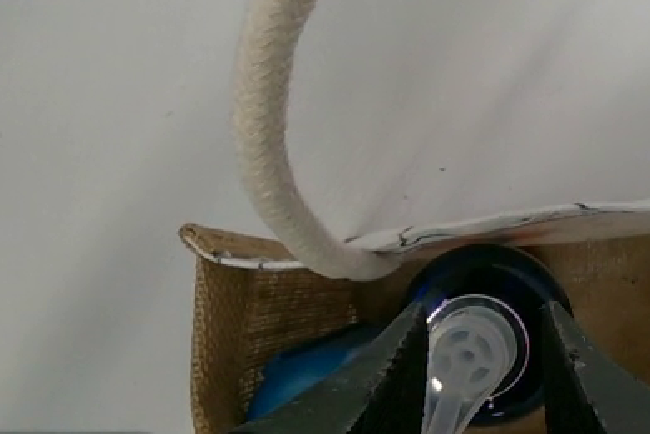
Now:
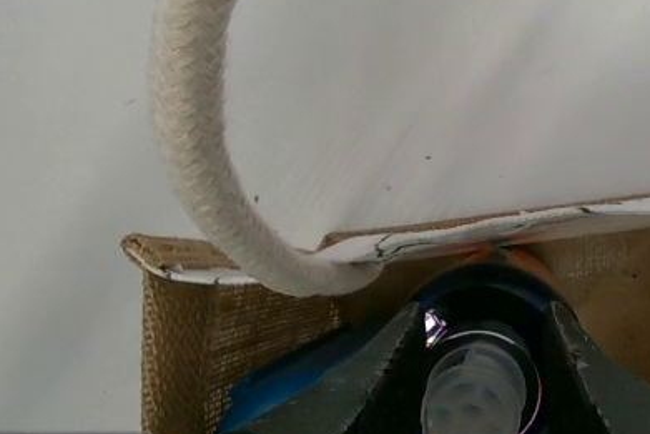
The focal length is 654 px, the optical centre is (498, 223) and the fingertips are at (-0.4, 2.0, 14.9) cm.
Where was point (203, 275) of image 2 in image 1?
[247, 261]
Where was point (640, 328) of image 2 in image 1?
[639, 331]
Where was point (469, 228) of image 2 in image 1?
[482, 221]
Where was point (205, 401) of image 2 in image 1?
[241, 378]
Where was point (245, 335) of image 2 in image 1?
[276, 322]
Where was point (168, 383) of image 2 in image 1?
[214, 356]
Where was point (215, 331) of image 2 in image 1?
[252, 315]
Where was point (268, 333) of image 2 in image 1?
[295, 323]
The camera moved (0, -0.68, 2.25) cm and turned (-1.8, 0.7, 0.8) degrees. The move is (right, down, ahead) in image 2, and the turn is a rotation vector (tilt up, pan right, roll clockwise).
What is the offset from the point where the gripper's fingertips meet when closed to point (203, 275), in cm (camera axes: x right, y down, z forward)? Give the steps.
Match in image 1: (247, 261)
Lens distortion: small
With the camera's turn undone = (247, 261) rotated by (1.8, -0.7, -0.8) degrees = (239, 244)
Shift in x = 239 - 203 = 36 px
Pixels from centre = 239 - 498 = -259 px
Depth = (focal length * move right - pixels from centre * move ahead) / shift = (654 * 0 - (-259) * 2.25) / 36 = (0 - (-582.75)) / 36 = 582.75 / 36 = 16.2 cm
Right of the camera = (x - centre x) * depth / focal length = (203 - 498) * 16.2 / 654 = -7.3 cm
Down from the camera = (y - centre y) * depth / focal length = (275 - 223) * 16.2 / 654 = 1.3 cm
From the fingertips = (right, down, depth) - fingertips = (-7.3, 1.3, 16.2) - (-0.4, 2.0, 14.9) = (-6.9, -0.7, 1.3) cm
Between the fingers? no
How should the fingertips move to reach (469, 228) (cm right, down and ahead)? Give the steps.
Match in image 1: (482, 221)
Lens distortion: small
With the camera's turn undone = (482, 221) rotated by (1.8, -0.7, -0.8) degrees = (474, 201)
Shift in y = 201 - 228 = -27 px
Pixels from centre = 201 - 223 = -22 px
Depth = (focal length * move down - pixels from centre * move ahead) / shift = (654 * (-0.68) - (-22) * 2.25) / (-27) = (-444.72 - (-49.5)) / (-27) = -395.22 / (-27) = 14.6 cm
Right of the camera = (x - centre x) * depth / focal length = (469 - 498) * 14.6 / 654 = -0.6 cm
Down from the camera = (y - centre y) * depth / focal length = (228 - 223) * 14.6 / 654 = 0.1 cm
From the fingertips = (right, down, depth) - fingertips = (-0.6, 0.1, 14.6) - (-0.4, 2.0, 14.9) = (-0.2, -1.9, -0.3) cm
Between the fingers? maybe
